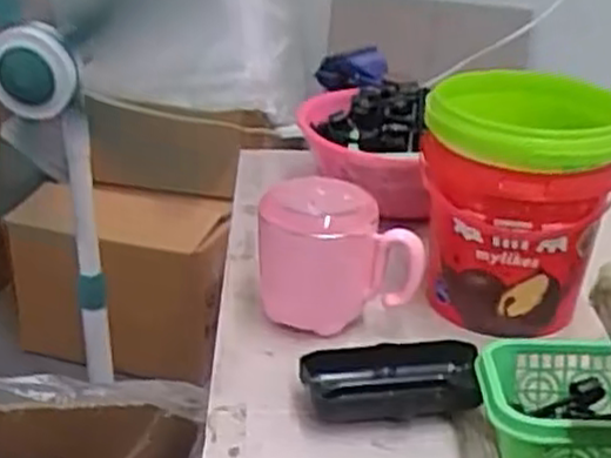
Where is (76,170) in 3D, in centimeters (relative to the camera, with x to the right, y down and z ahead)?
(-30.3, -7.7, 115.2)

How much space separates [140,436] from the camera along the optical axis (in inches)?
37.22

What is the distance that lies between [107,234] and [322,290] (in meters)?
1.19

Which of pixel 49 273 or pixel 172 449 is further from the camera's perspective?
pixel 49 273

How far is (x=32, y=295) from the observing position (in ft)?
5.92

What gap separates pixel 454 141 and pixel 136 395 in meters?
0.53

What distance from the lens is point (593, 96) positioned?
604 mm

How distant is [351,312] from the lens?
591 millimetres

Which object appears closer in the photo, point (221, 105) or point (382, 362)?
point (382, 362)

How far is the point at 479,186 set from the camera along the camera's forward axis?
0.53 metres

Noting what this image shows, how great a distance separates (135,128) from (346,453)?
92.3cm

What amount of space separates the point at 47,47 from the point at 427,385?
648 mm

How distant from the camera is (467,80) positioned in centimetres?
59.8

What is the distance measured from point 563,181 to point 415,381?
15.3 centimetres

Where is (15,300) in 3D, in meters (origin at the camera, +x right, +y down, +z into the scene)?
(-0.608, 0.149, 1.827)

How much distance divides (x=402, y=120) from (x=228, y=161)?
54.2cm

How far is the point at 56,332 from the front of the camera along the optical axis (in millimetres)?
1751

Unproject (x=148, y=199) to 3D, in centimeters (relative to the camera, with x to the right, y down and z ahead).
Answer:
(-29.4, -5.6, 162.1)

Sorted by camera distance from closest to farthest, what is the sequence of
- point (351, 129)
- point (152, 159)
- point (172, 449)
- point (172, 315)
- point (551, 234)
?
1. point (551, 234)
2. point (351, 129)
3. point (172, 449)
4. point (152, 159)
5. point (172, 315)

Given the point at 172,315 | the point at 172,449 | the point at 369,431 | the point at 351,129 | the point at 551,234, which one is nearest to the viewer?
the point at 369,431

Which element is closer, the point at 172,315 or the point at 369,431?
the point at 369,431

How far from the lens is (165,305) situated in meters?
1.70

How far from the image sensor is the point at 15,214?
5.792ft
